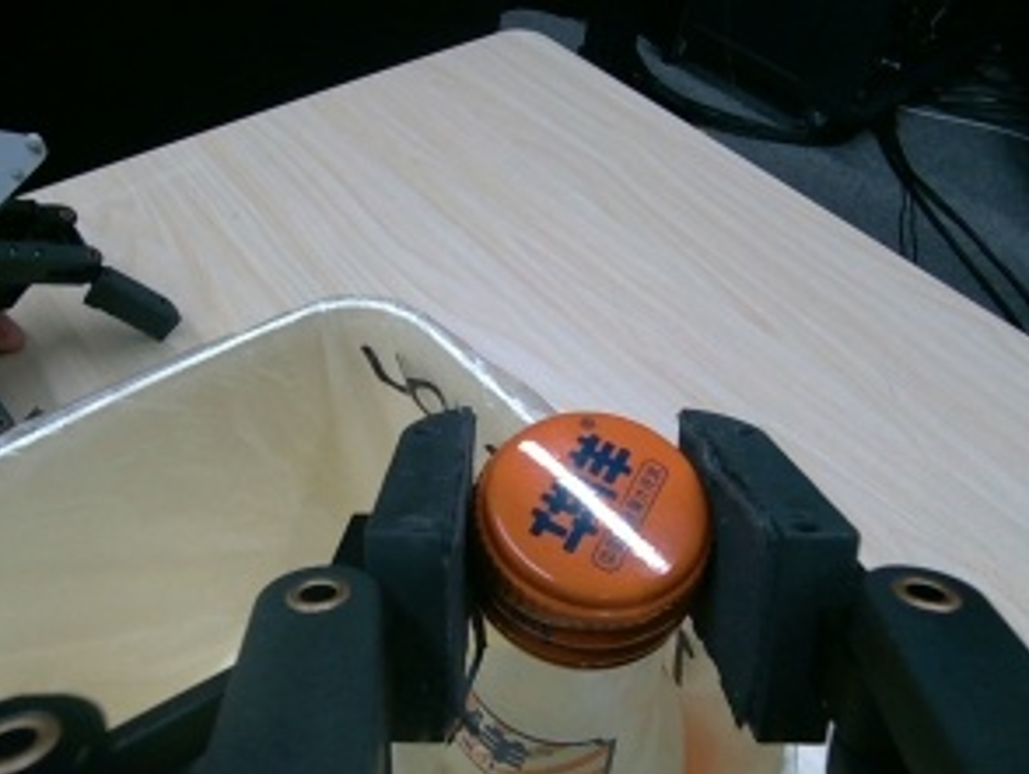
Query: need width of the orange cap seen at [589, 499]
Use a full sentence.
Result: From the image, the width of the orange cap seen at [589, 499] is estimated at 2.5 cm.
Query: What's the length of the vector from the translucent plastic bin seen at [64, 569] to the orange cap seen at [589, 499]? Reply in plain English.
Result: Straight-line distance, the translucent plastic bin seen at [64, 569] to the orange cap seen at [589, 499]: 16.4 cm.
